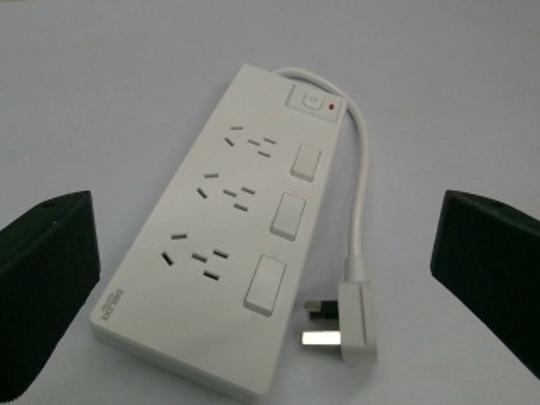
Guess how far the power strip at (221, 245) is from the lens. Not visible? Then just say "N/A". about 18.8 centimeters
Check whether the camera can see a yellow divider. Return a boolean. false
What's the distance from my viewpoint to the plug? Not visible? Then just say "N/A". about 17.2 centimeters
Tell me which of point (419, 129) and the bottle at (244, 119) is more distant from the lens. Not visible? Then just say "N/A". N/A
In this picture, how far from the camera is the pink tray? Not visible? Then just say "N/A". N/A
